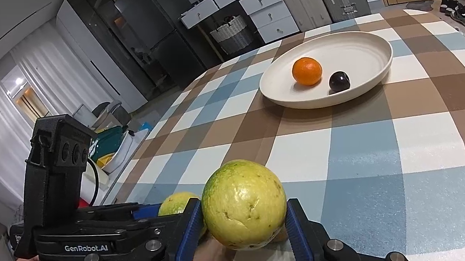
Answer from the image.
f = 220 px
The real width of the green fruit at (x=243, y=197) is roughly 0.04 m.
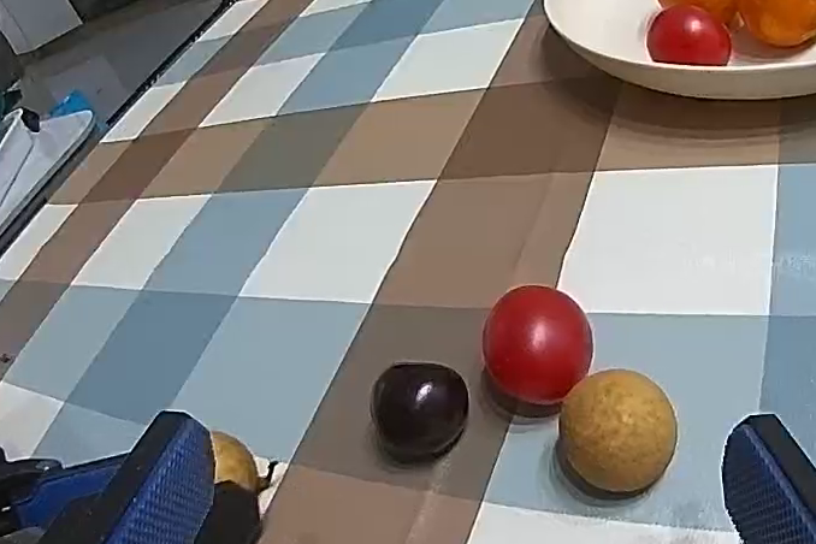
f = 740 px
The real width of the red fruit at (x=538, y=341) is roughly 0.03 m.
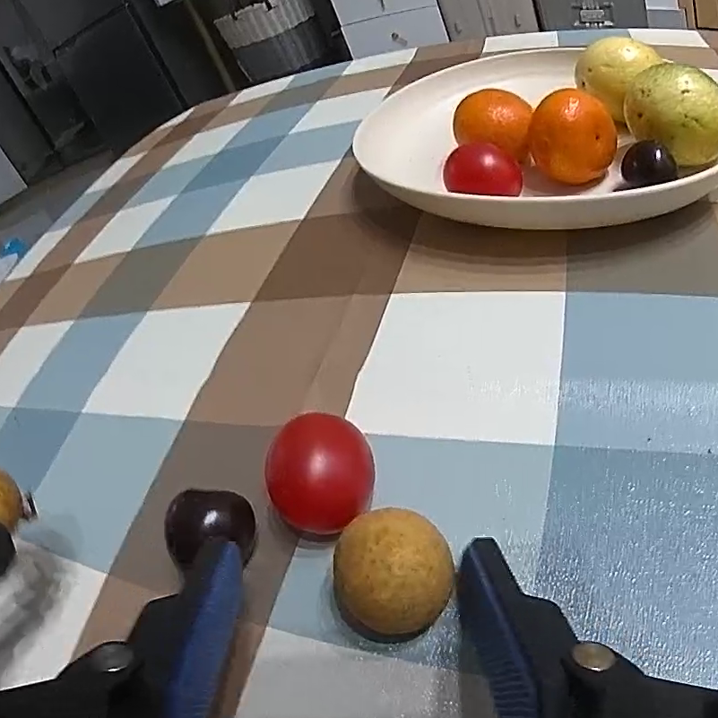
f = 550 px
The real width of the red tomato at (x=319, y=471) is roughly 0.03 m.
